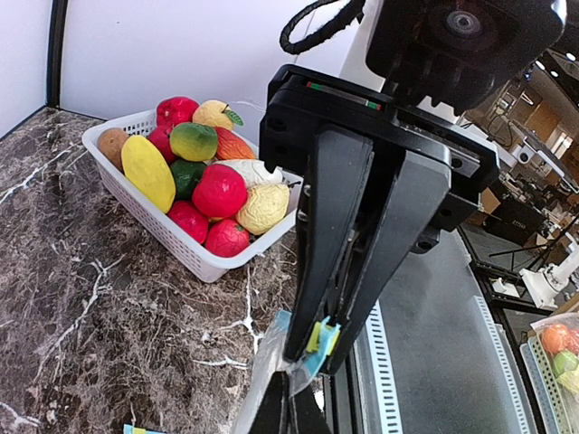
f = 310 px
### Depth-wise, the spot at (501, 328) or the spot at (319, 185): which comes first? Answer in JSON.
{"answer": "spot at (319, 185)"}

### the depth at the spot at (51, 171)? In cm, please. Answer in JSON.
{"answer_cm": 46.7}

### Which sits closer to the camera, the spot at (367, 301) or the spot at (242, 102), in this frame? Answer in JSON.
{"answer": "spot at (367, 301)"}

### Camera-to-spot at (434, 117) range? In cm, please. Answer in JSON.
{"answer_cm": 11.0}

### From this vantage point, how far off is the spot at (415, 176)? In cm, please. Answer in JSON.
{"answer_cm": 9.6}

